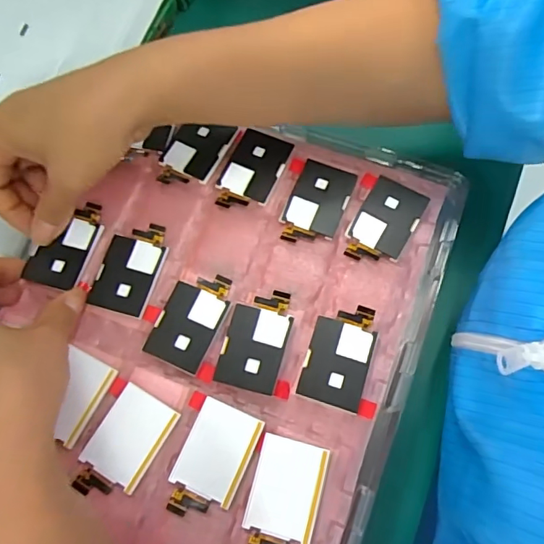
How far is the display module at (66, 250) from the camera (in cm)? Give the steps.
Endpoints: (88, 202), (46, 286)
Physical size ≈ 5.7 cm
Apparent size = √((88 - 46)² + (286 - 202)²) = 94 px
Focal length ≈ 490 px
Depth = focal length · physical size / apparent size = 490 · 5.7 / 94 = 29.7 cm
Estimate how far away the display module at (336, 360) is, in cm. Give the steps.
Endpoints: (358, 308), (330, 405)
Physical size ≈ 5.6 cm
Apparent size = √((358 - 330)² + (405 - 308)²) = 101 px
Depth = focal length · physical size / apparent size = 490 · 5.6 / 101 = 27.2 cm
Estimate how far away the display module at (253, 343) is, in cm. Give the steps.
Endpoints: (276, 291), (248, 390)
Physical size ≈ 5.8 cm
Apparent size = √((276 - 248)² + (390 - 291)²) = 103 px
Depth = focal length · physical size / apparent size = 490 · 5.8 / 103 = 27.6 cm
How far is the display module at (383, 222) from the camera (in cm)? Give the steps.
Endpoints: (396, 182), (359, 254)
Physical size ≈ 4.9 cm
Apparent size = √((396 - 359)² + (254 - 182)²) = 81 px
Depth = focal length · physical size / apparent size = 490 · 4.9 / 81 = 29.6 cm
